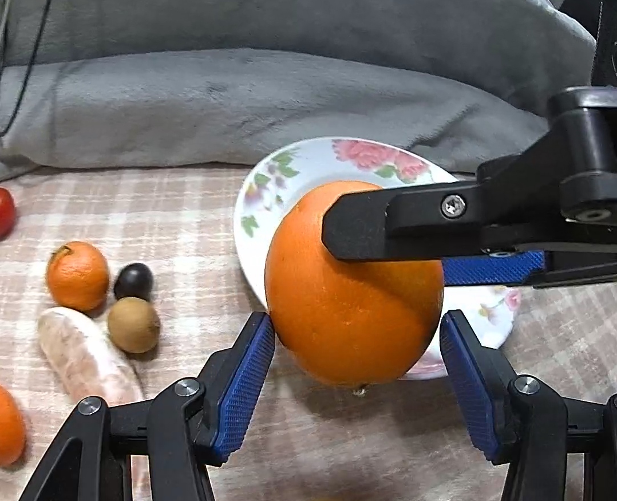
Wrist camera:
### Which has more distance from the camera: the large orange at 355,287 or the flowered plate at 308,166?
Farther: the flowered plate

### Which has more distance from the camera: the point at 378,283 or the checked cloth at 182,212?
Farther: the checked cloth at 182,212

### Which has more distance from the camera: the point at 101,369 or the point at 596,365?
Farther: the point at 596,365

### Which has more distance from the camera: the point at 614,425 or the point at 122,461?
Farther: the point at 122,461

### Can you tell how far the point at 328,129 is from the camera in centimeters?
26.2 centimetres from the camera.

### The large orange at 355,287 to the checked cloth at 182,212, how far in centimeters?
I'd say 15.9 centimetres.

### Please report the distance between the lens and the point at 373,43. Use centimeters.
Close to 25.5 centimetres.

